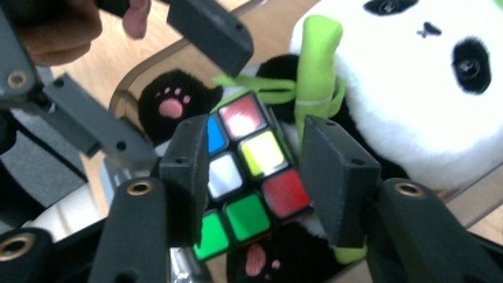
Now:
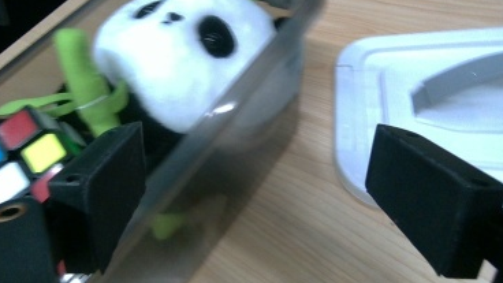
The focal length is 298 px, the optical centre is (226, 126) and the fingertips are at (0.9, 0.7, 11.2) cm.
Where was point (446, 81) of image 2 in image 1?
out of view
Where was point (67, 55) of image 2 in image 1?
[317, 46]
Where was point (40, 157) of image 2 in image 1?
[259, 157]
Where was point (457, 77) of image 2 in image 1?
out of view
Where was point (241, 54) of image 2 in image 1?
[495, 93]
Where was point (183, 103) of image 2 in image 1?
[411, 131]
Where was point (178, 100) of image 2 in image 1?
[405, 127]
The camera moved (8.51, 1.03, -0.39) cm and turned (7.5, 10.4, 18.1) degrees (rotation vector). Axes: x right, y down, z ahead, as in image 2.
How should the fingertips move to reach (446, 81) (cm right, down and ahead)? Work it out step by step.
In image 1: out of view, so can't triangulate
Estimated depth ≈ 21.6 cm
Right of the camera ≈ 16.1 cm
Down from the camera ≈ -3.3 cm
Offset = (right, down, depth) - fingertips = (16.1, -3.3, 21.6) - (0.9, 0.7, 11.2) = (15.2, -4.0, 10.4) cm
Would closing now pinch that exact spot? no
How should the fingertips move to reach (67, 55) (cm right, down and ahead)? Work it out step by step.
In image 1: (317, 46)
Lens distortion: small
Corrected for the turn = (317, 46) rotated by (-7.5, -10.4, -18.1) degrees = (238, 73)
Disparity in x = 238 - 67 = 171 px
Pixels from centre = 238 - 226 = 12 px
Depth = (focal length × move right - pixels from centre × move ahead) / disparity = (298 × 8.51 - 12 × (-0.39)) / 171 = (2535.98 - (-4.68)) / 171 = 2540.66 / 171 = 14.9 cm
Right of the camera = (x - centre x) × depth / focal length = (67 - 226) × 14.9 / 298 = -7.9 cm
Down from the camera = (y - centre y) × depth / focal length = (55 - 126) × 14.9 / 298 = -3.6 cm
Offset = (right, down, depth) - fingertips = (-7.9, -3.6, 14.9) - (0.9, 0.7, 11.2) = (-8.8, -4.3, 3.7) cm
Would closing now pinch that exact spot? no
